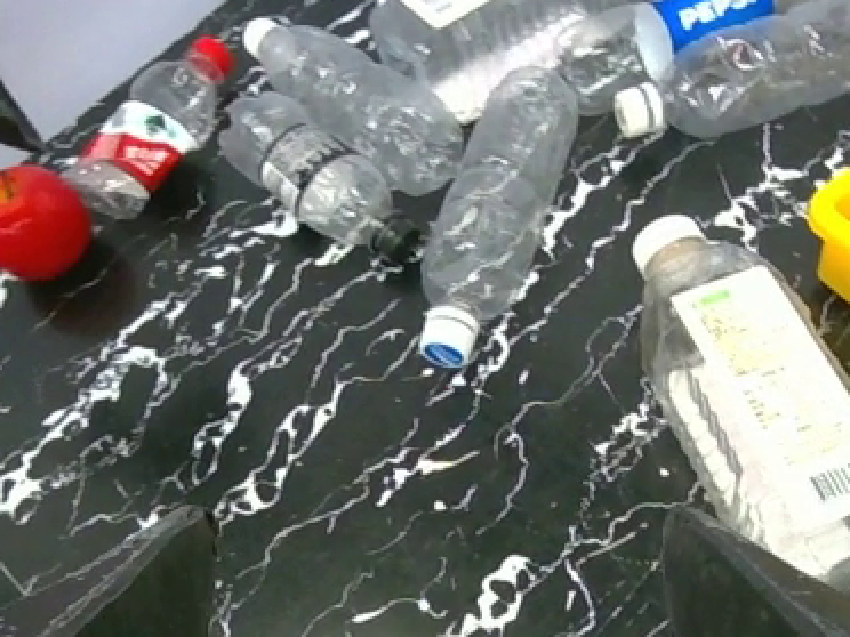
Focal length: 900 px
- quick one: does the white cap at (451, 329) move right or left to get to the labelled bottle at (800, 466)?
- right
- In the camera image, is the labelled bottle up or down from the white cap at (451, 329)?
- down
- With a forward move of 600 mm, do the fingertips end up short of where they'd be level with the white cap at (451, 329)? Write 1 for yes and 0 for no.
- 0
- Does a forward move of 100 mm take the gripper's fingertips past the labelled bottle? Write 1 for yes and 0 for no.
- 0
